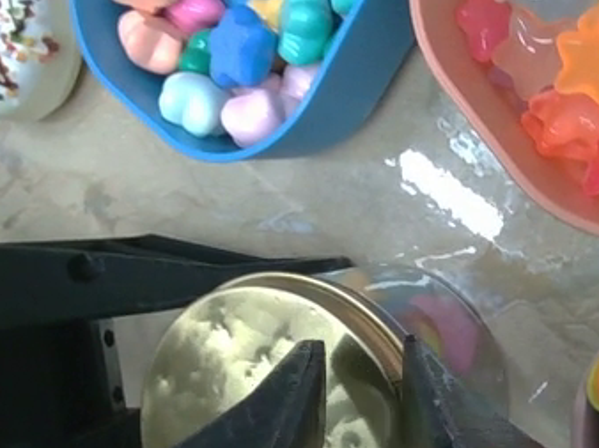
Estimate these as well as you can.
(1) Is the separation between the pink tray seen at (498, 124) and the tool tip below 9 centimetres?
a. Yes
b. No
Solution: a
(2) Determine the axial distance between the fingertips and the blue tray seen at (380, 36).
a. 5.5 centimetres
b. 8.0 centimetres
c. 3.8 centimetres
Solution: b
